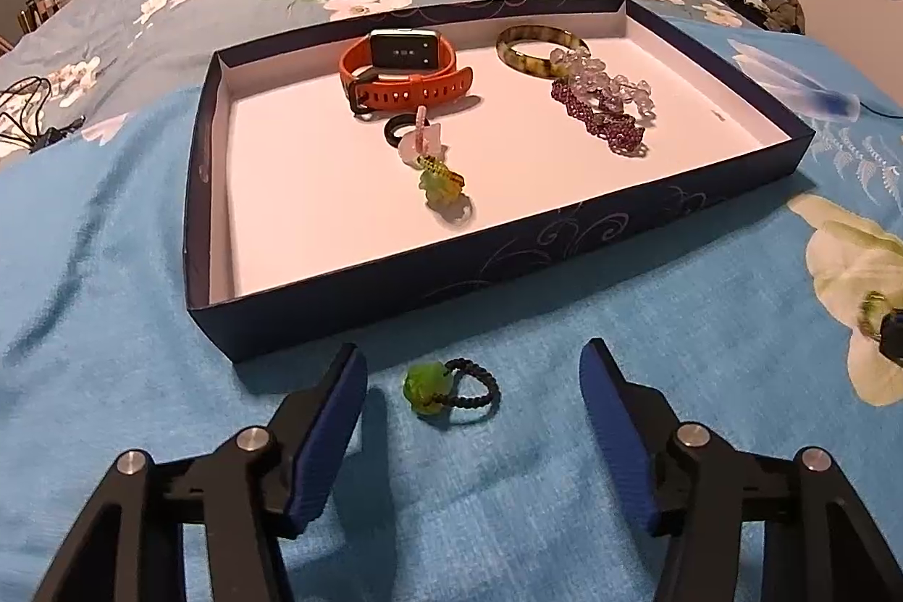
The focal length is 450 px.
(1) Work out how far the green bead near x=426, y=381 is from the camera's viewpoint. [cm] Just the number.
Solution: 12.0
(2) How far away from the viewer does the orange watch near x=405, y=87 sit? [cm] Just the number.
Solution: 20.9
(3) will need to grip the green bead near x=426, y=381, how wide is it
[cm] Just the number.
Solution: 1.4
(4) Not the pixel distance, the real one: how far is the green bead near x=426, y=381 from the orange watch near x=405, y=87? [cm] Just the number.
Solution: 14.6
